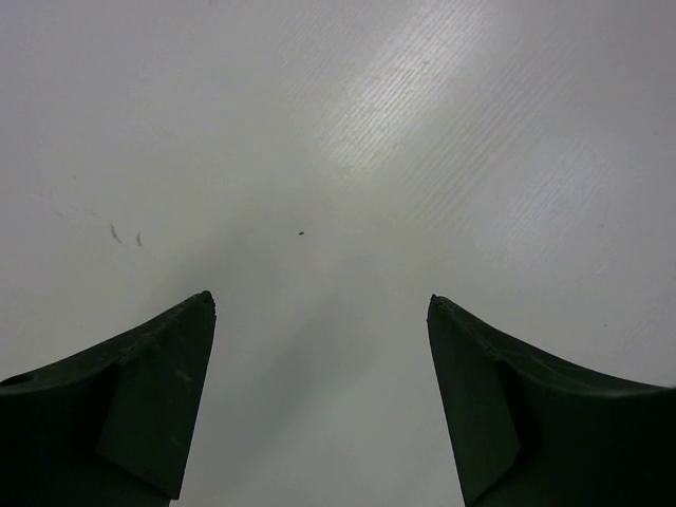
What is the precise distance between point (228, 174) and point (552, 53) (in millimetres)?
236

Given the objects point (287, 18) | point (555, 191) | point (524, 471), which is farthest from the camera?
point (555, 191)

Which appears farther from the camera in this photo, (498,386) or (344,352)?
(344,352)

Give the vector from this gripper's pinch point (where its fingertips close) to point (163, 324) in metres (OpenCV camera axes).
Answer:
(-0.041, 0.001, -0.038)

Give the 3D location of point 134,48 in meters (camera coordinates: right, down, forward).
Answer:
(-0.133, -0.132, 0.263)

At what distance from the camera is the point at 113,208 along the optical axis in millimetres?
277

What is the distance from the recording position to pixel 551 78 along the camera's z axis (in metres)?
0.28

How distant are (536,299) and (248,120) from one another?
0.798 feet

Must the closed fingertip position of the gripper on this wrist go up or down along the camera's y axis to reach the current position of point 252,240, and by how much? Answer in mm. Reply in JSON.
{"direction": "up", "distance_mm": 28}

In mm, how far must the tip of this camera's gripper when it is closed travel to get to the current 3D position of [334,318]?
154

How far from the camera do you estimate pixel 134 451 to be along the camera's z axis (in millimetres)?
90

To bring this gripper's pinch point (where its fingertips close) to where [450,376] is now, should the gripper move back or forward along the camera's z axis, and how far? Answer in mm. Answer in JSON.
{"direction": "back", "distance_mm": 30}

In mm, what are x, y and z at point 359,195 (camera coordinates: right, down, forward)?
(12, -40, 288)

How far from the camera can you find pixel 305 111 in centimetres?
27.6

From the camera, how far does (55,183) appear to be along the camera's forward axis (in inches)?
10.68

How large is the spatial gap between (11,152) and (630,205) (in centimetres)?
42.9

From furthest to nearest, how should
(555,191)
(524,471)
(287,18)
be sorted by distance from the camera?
1. (555,191)
2. (287,18)
3. (524,471)

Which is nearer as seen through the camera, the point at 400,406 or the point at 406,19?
the point at 406,19

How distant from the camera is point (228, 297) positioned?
29.3cm

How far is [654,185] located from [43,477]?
37.2cm

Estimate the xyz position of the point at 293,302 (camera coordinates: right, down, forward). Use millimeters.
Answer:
(-35, 35, 297)

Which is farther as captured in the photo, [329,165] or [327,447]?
[327,447]

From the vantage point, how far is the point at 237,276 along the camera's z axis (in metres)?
0.29

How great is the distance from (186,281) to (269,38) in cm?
17.1

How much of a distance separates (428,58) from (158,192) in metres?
0.20

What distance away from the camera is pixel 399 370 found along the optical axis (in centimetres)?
31.1

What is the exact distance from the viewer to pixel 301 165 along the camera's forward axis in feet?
0.93
